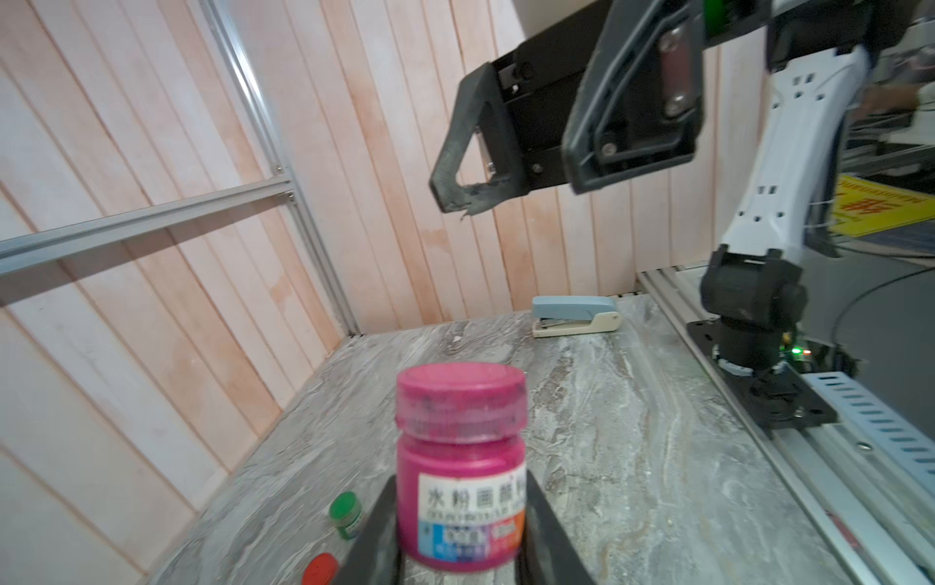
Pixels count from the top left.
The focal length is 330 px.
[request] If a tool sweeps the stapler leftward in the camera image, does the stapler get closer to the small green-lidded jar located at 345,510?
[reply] yes
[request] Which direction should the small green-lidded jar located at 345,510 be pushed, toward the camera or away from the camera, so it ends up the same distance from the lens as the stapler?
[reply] away from the camera
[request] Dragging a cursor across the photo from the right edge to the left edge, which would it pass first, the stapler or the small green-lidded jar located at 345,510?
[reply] the stapler
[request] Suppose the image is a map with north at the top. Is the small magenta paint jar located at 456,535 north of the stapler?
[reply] no
